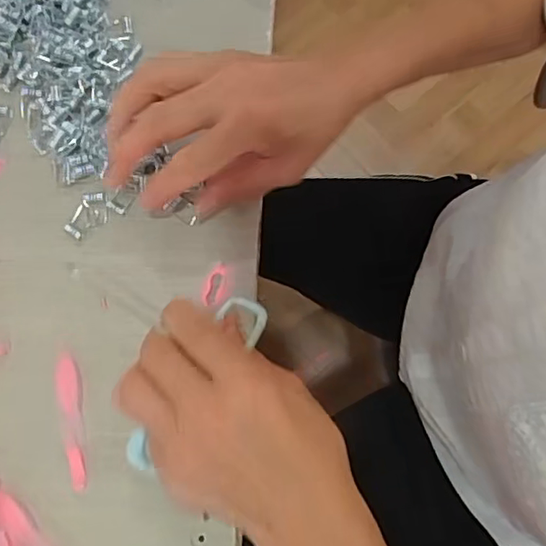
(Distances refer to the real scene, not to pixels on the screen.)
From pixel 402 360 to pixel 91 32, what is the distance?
14.65 inches

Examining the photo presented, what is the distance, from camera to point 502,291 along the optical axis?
0.326 m

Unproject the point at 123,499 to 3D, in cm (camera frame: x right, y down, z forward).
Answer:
(-8.7, 13.3, 33.6)

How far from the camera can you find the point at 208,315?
0.300 m

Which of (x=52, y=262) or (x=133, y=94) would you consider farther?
(x=52, y=262)

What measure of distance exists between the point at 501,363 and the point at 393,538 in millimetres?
380

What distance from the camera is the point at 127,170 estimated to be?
31.9cm

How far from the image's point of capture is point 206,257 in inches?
14.19

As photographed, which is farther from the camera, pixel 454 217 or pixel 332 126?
pixel 454 217

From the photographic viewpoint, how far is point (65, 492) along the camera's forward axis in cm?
33.6

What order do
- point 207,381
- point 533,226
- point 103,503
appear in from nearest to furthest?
point 207,381 < point 533,226 < point 103,503

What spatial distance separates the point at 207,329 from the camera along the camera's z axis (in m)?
0.289

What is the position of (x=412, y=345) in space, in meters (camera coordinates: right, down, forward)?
(0.127, 0.064, 0.498)

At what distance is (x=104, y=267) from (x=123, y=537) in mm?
162

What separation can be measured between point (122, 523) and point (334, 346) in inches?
28.42

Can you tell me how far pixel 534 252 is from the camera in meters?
0.297

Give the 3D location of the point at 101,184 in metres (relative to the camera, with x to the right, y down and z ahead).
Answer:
(-0.114, -0.060, 0.368)

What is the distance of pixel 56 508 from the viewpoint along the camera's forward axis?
334 millimetres

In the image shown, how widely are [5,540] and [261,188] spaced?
0.249m

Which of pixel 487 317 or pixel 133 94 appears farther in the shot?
pixel 487 317

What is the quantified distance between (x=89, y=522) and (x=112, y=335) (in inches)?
4.23

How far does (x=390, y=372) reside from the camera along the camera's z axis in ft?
2.058

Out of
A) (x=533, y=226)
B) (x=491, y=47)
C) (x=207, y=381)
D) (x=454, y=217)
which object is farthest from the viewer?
(x=454, y=217)
